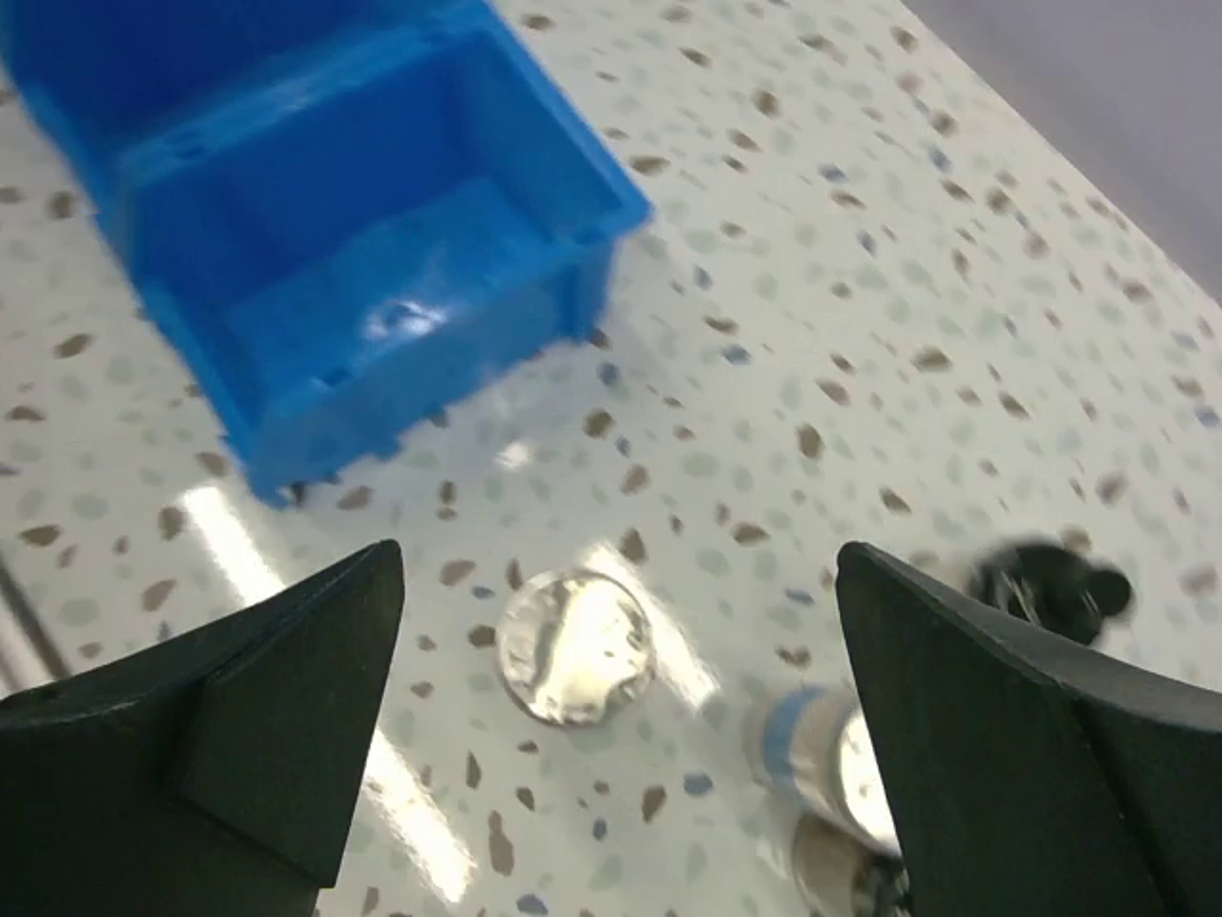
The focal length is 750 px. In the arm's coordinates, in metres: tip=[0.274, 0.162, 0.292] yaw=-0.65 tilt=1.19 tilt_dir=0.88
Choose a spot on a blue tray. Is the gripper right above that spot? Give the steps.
Blue tray: pixel (358, 209)
Where the gripper would land: (593, 630)
Gap right in the picture ≈ -0.141 m
Gap up in the picture ≈ 0.260 m
Picture right, in the arm's axes = (cos(yaw), sin(yaw)) = (cos(-0.65), sin(-0.65)) = (0.796, -0.605)
Picture up, in the arm's axes = (-sin(yaw), cos(yaw)) = (0.605, 0.796)
Move = gap right · picture right + gap up · picture up = -0.141 · (0.796, -0.605) + 0.260 · (0.605, 0.796) = (0.045, 0.292) m
Goal = tip + move = (0.274, 0.162) + (0.045, 0.292) = (0.319, 0.454) m
Length of the move = √(0.045² + 0.292²) = 0.295 m
Lined up (within 0.02 m)? 0.295 ≥ 0.02, so no
